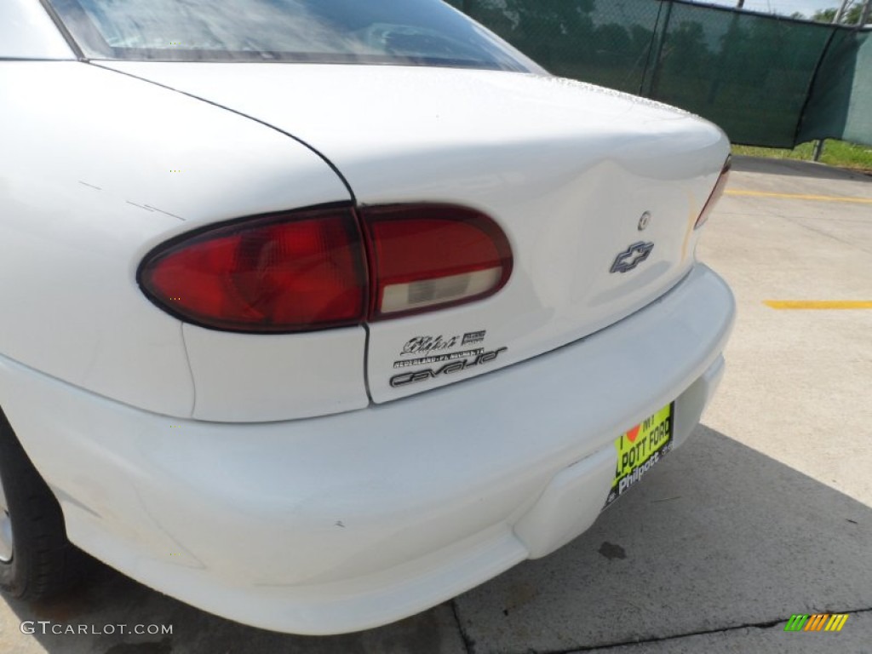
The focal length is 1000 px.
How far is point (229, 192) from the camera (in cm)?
139.8
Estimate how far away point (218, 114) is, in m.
1.490
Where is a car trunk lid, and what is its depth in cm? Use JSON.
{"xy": [502, 167], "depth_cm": 153.1}
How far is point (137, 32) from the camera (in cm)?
173.7
